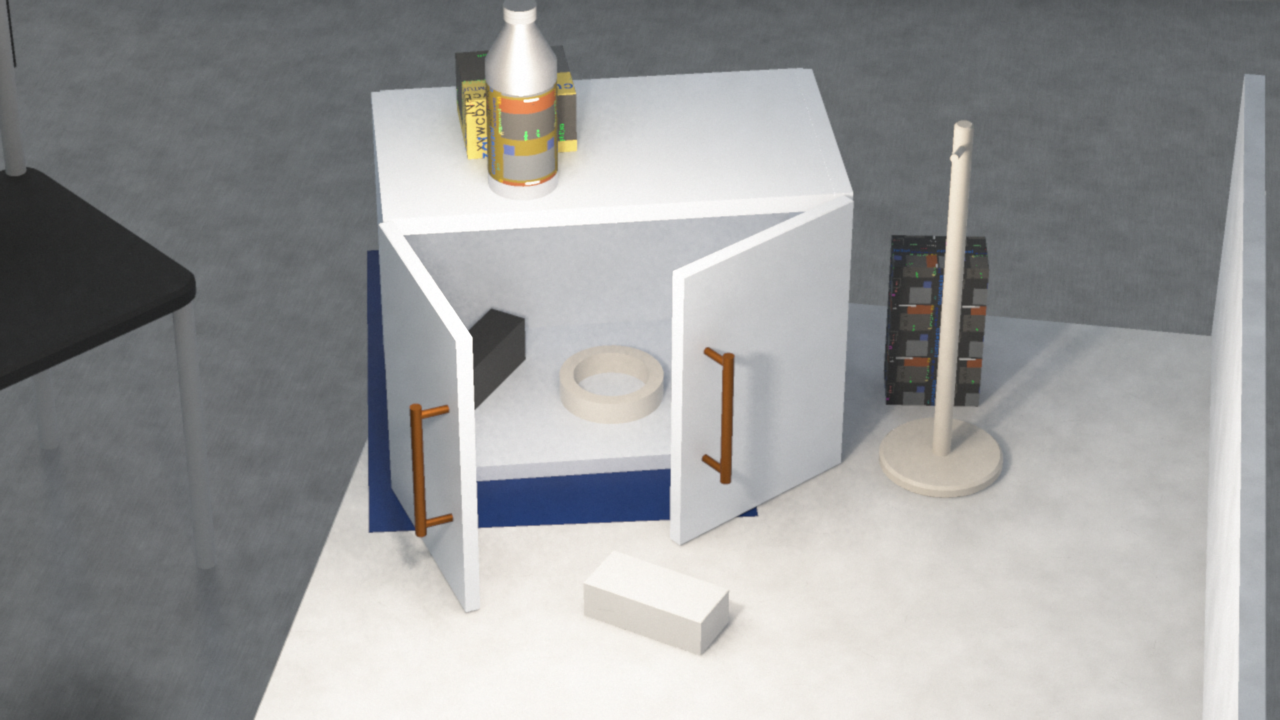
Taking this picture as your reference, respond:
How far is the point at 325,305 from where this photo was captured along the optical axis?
4.89 meters

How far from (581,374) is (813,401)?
0.28m

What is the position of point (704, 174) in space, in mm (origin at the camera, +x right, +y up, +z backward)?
(60, 173, -2951)

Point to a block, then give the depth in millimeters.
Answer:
(495, 351), 3134 millimeters

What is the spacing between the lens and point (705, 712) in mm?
2778

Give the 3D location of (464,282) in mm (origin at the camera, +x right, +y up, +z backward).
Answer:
(-178, 79, -3211)

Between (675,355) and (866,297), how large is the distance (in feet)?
6.84

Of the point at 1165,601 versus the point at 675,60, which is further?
the point at 675,60

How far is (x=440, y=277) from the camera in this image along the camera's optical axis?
10.513 ft

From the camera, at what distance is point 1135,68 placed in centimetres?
552.9

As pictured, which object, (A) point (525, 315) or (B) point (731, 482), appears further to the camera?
(A) point (525, 315)

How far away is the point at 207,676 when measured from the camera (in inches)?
163.56

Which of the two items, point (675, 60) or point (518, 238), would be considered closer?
point (518, 238)

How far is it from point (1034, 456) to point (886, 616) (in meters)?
0.30

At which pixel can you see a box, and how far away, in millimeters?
(656, 602), 2843 millimeters

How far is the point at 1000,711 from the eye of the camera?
9.122ft

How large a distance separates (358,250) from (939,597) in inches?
89.21

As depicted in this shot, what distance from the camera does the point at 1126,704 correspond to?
2.79 metres

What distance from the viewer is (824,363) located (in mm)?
2994
